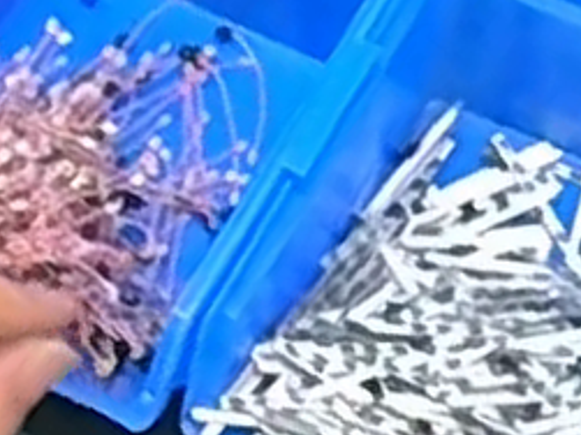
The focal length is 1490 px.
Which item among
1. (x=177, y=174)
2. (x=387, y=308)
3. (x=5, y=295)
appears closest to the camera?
(x=5, y=295)

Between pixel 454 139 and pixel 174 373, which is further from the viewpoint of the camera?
pixel 454 139

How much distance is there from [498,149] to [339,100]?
0.081m

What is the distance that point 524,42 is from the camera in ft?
1.312

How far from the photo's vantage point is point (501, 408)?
1.149 ft

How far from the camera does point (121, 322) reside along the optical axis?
36.2cm

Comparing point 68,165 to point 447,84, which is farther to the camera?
point 447,84

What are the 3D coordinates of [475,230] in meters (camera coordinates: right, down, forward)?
(0.049, 0.003, 0.394)

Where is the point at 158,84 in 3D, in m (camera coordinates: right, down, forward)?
(-0.036, -0.036, 0.408)

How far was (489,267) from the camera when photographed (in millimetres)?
387

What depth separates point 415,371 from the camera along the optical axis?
1.151 ft

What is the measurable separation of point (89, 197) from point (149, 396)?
0.063 m

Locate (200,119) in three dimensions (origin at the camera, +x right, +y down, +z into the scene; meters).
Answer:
(-0.024, -0.027, 0.407)

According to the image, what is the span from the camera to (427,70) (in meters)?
0.407

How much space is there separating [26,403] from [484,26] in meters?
0.171

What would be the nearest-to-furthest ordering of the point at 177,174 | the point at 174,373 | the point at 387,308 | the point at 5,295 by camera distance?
the point at 5,295 → the point at 174,373 → the point at 387,308 → the point at 177,174

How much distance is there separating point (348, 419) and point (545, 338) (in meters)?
0.055

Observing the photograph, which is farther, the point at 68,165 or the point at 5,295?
the point at 68,165

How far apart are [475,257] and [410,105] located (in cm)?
4.8

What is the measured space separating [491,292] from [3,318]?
134 millimetres

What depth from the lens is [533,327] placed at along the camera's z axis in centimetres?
36.5

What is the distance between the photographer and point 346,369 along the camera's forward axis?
347 millimetres

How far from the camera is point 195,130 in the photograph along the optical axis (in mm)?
405
